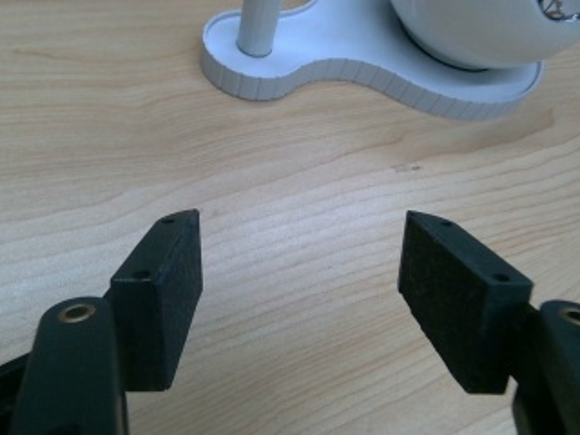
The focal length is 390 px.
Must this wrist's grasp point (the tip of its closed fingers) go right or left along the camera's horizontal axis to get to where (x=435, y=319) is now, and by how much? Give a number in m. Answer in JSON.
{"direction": "right", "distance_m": 0.030}

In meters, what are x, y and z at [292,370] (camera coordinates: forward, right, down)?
(0.154, 0.001, 0.060)

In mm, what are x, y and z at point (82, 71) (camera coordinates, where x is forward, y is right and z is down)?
(194, -106, -75)

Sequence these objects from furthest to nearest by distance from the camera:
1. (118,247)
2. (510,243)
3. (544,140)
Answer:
(544,140) → (510,243) → (118,247)

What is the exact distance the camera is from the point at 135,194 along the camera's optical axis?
0.170 m

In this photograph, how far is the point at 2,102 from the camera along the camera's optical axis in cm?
17.3

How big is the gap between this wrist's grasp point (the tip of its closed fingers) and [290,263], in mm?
63

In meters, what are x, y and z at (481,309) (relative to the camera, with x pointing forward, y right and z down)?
(0.074, 0.035, 0.017)

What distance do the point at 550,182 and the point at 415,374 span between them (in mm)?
161

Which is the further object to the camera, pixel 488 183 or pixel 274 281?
pixel 488 183

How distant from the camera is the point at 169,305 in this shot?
0.075 m

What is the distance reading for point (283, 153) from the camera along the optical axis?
204mm

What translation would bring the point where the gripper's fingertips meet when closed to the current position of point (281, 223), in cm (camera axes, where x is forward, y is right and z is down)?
(7.0, -0.6, -0.5)

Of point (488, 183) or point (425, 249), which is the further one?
point (488, 183)

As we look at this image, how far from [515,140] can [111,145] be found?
0.243 meters

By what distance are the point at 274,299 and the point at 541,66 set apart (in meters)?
0.261

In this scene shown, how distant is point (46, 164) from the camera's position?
0.541 ft

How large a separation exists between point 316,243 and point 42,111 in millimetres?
142

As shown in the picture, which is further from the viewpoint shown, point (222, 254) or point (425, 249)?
point (222, 254)

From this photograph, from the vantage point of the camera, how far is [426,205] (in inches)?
8.40

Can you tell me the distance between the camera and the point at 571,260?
0.223 metres

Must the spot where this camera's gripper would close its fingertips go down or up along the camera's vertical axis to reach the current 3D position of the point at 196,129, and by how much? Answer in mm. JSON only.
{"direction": "up", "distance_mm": 52}

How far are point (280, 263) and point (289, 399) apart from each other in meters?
0.055

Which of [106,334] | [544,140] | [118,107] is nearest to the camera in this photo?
[106,334]

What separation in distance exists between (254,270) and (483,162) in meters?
0.160

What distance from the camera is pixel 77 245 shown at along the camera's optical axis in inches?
6.00

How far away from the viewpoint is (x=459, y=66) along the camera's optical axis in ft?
0.835
